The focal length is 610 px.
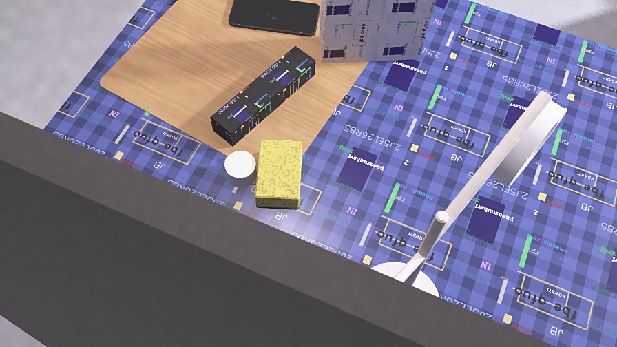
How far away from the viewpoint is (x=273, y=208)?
0.91 m

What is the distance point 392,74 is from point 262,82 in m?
0.23

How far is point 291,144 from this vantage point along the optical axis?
3.028 feet

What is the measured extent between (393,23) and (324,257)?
31.27 inches

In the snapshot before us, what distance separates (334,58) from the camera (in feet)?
3.41

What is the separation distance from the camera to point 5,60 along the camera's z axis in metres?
2.10

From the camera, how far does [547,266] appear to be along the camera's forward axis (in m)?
0.88

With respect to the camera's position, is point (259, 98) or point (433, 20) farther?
point (433, 20)

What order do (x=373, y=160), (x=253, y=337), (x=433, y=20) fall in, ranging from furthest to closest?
(x=433, y=20), (x=373, y=160), (x=253, y=337)

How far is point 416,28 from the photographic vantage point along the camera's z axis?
990 millimetres

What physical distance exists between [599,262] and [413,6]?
1.546 ft

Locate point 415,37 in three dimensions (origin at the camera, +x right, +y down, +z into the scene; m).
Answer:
(0.177, -0.225, 1.009)

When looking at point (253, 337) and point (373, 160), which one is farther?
point (373, 160)

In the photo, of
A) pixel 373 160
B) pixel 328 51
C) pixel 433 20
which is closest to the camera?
pixel 373 160

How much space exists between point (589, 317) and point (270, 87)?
1.891 ft

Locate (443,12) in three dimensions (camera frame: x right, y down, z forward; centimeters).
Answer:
(24.8, -29.6, 111.7)

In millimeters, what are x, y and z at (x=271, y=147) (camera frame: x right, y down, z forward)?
(-56, -39, 920)

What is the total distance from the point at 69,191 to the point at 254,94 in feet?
2.38

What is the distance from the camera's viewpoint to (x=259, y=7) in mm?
1097

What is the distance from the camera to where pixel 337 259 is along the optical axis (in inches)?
9.46

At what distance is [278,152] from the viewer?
3.005 feet

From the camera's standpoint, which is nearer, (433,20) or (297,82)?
(297,82)

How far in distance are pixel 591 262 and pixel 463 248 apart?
0.18 meters
